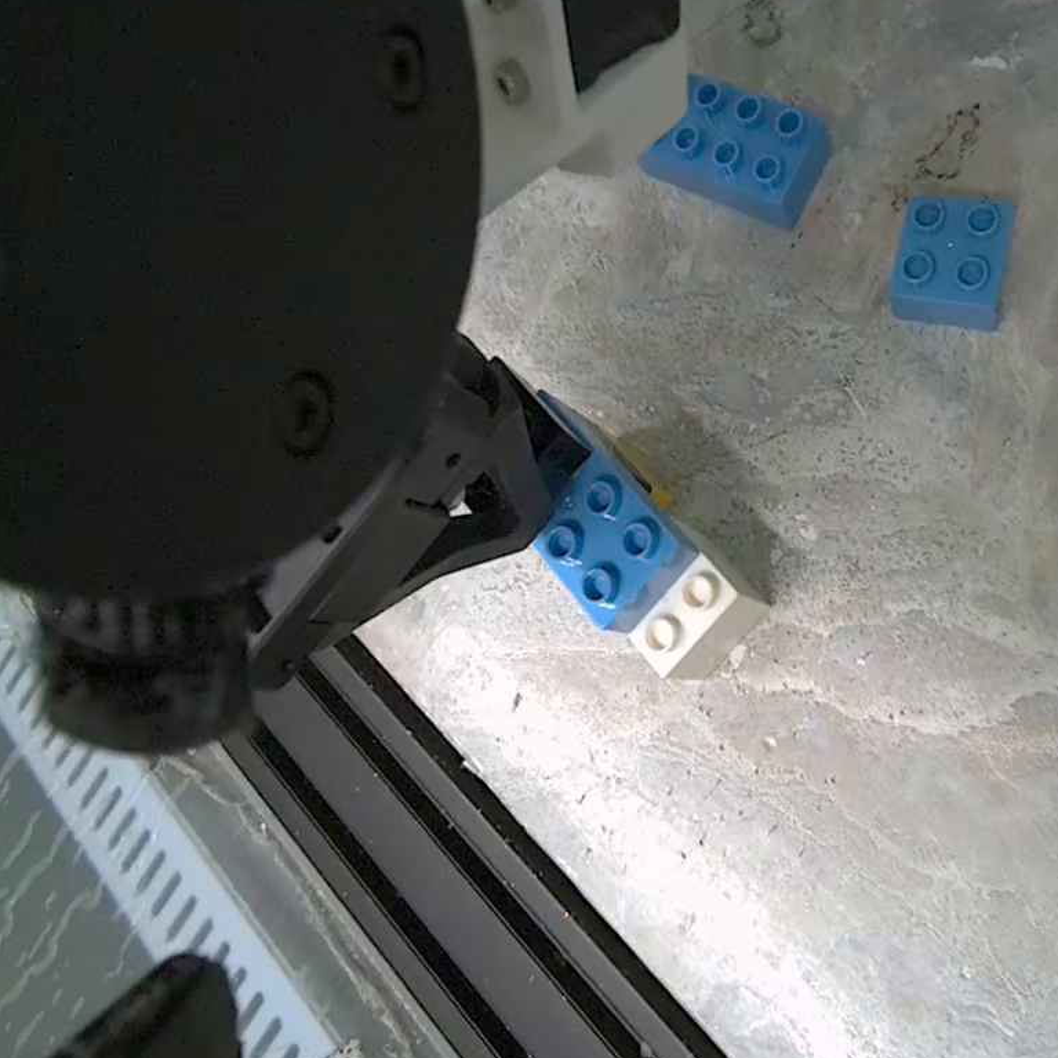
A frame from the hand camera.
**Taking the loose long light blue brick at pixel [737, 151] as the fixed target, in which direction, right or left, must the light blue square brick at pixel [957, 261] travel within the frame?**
left

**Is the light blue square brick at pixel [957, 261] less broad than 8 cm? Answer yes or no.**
yes

